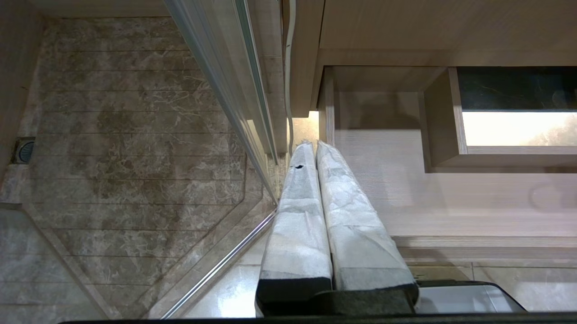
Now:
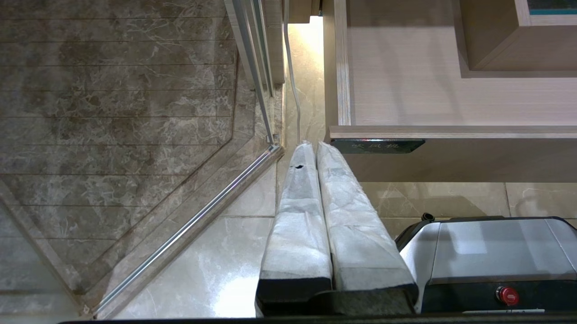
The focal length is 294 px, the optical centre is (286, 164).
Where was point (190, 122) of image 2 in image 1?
[209, 185]
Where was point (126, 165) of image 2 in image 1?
[156, 221]
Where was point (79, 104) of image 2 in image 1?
[115, 167]
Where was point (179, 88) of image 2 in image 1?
[199, 154]
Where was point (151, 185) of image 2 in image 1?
[178, 239]
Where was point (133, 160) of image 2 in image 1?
[162, 217]
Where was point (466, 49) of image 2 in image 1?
[429, 149]
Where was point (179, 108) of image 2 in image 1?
[199, 172]
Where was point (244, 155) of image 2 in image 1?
[254, 215]
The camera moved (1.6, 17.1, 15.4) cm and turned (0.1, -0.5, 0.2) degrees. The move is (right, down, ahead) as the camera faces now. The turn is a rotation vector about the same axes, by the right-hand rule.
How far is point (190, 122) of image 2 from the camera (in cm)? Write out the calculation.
Match in image 1: (209, 185)
Lens distortion: small
Corrected for the turn = (209, 185) rotated by (-0.1, 0.5, -0.2) degrees = (212, 186)
Parallax in y = 186 - 122 = 64 px
Pixels from centre = 186 - 164 = 22 px
Depth = (focal length × move down - pixels from centre × move ahead) / parallax = (294 × 17.1 - 22 × 15.4) / 64 = (5027.4 - 338.8) / 64 = 4688.6 / 64 = 73.3 cm
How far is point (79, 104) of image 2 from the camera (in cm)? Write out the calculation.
Match in image 1: (115, 167)
Lens distortion: small
Corrected for the turn = (115, 167) rotated by (-0.1, 0.5, -0.2) degrees = (118, 168)
Parallax in y = 168 - 104 = 64 px
Pixels from centre = 168 - 164 = 4 px
Depth = (focal length × move down - pixels from centre × move ahead) / parallax = (294 × 17.1 - 4 × 15.4) / 64 = (5027.4 - 61.6) / 64 = 4965.8 / 64 = 77.6 cm
